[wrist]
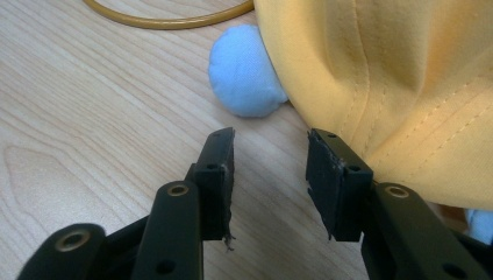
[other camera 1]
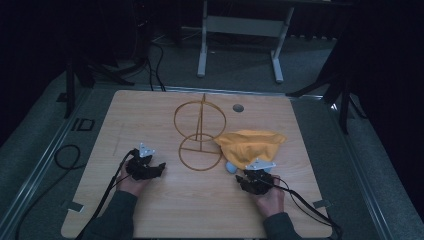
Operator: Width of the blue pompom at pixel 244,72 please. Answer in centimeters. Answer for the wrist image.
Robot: I'd estimate 2.7 cm.
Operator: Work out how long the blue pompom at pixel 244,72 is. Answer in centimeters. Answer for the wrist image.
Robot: About 4.2 cm, I think.
